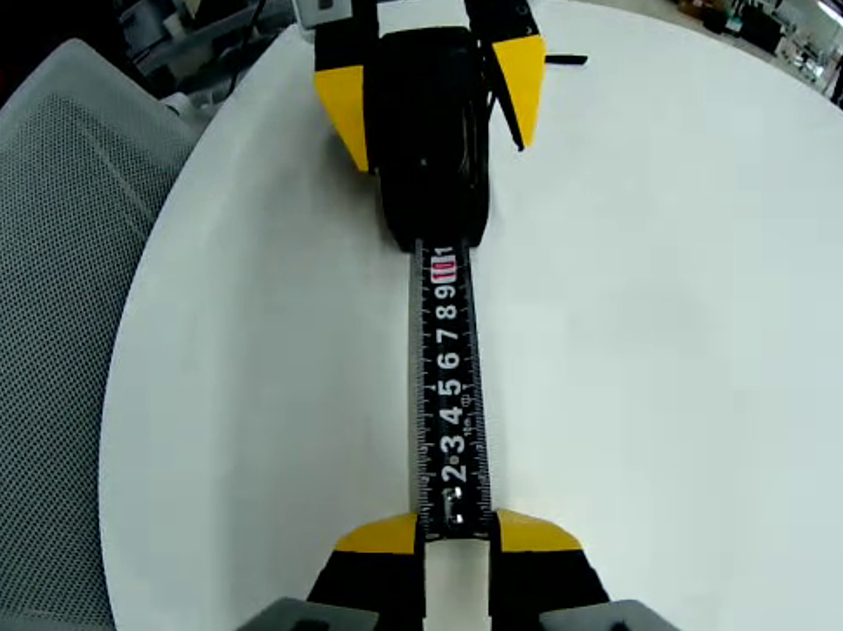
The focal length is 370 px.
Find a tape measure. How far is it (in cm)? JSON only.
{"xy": [452, 468], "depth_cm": 11.4}
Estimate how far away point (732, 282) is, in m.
0.159
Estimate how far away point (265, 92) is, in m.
0.237
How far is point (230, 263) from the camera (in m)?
0.168
